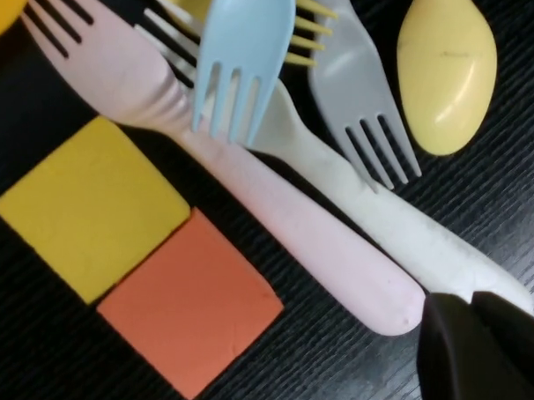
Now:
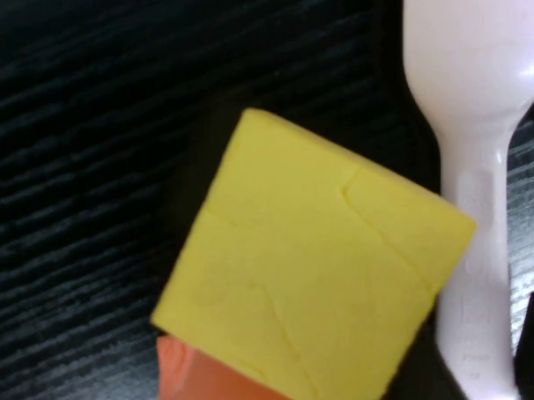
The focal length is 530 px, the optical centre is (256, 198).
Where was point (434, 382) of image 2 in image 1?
on the gripper
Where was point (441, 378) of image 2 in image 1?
on the gripper
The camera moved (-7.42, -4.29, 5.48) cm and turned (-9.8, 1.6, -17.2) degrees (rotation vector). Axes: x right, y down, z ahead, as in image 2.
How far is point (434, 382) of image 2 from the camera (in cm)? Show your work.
Same point in image 1: it moves with the camera, so can't triangulate
Depth ≈ 8.2 cm
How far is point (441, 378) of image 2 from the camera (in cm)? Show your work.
Same point in image 1: it moves with the camera, so can't triangulate
Depth ≈ 8.2 cm
